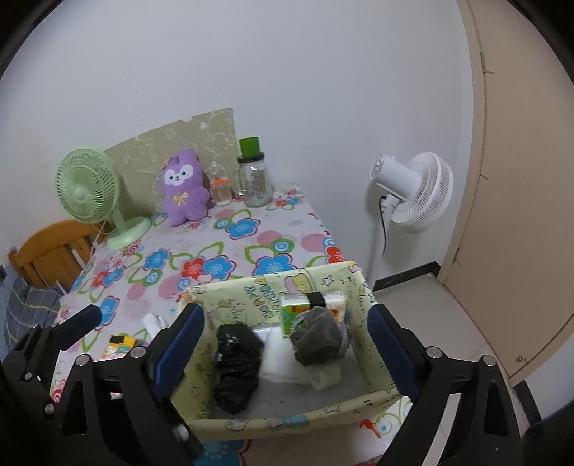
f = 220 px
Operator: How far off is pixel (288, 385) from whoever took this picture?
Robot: Around 8.4 in
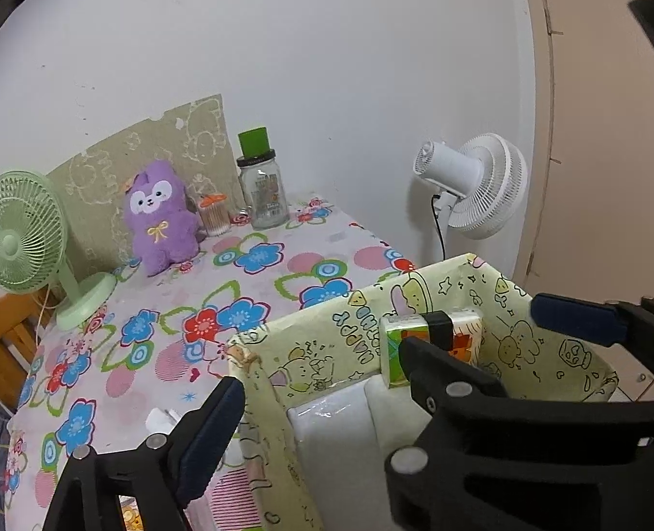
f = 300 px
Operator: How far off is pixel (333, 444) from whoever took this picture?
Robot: Around 7.6 in
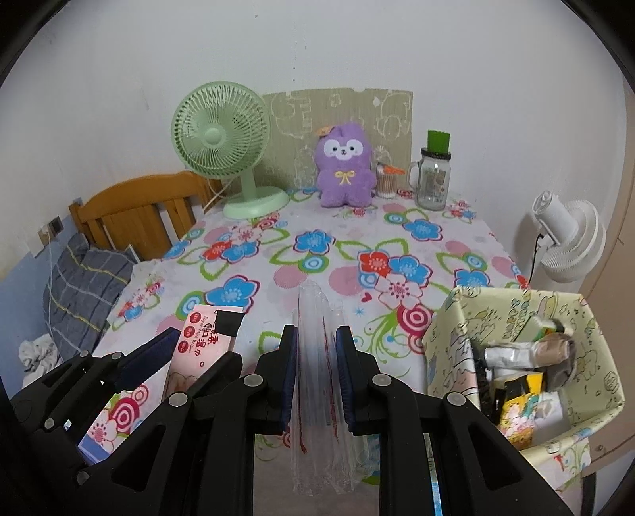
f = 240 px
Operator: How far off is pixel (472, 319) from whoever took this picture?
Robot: Around 7.7 in
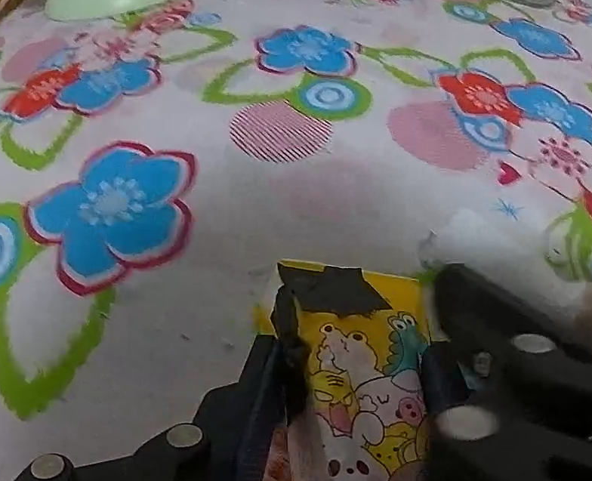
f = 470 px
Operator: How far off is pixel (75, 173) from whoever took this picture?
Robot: Around 8.6 in
